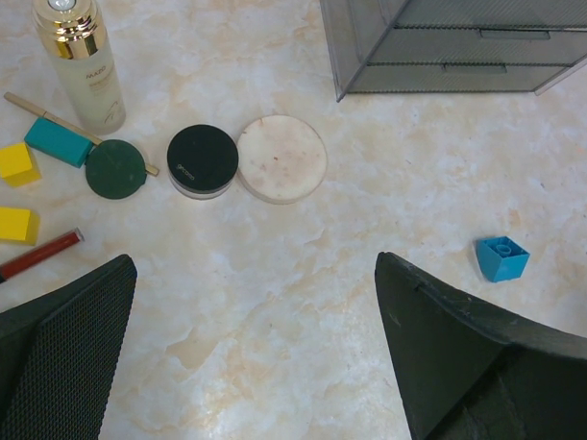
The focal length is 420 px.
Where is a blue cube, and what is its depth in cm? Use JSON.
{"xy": [502, 257], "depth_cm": 38.5}
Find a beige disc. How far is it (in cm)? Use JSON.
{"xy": [281, 158], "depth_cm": 38.9}
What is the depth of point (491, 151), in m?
0.448
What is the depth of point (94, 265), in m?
0.347
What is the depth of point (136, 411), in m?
0.323
